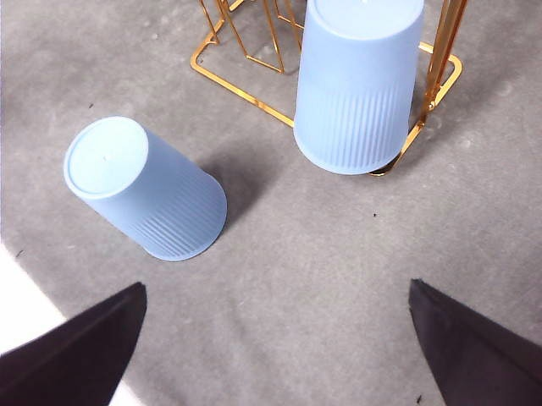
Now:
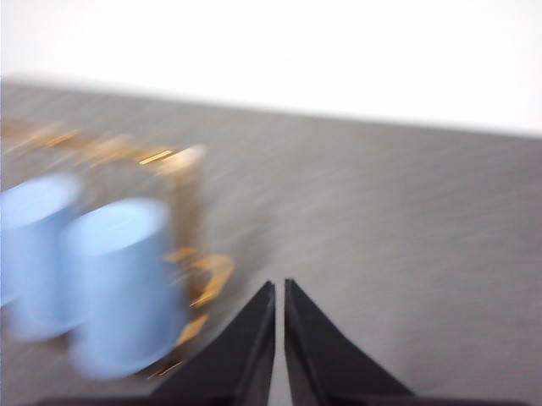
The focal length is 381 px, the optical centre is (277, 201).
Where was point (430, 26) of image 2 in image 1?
out of view
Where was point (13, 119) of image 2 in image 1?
out of view
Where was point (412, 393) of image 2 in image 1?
on the gripper
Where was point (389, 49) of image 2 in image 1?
out of view
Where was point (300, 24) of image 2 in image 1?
out of view
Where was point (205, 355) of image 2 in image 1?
on the gripper
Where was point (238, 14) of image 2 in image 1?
out of view
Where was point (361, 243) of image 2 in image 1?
hidden
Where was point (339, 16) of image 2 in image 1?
out of view
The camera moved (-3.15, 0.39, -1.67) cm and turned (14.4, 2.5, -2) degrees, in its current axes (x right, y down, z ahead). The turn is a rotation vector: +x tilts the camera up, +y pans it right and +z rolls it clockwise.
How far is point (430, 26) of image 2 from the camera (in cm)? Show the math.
Match in image 1: out of view, so can't triangulate
Depth ≈ 51.9 cm
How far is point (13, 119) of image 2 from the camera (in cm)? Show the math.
Match in image 1: out of view, so can't triangulate
Depth ≈ 53.4 cm
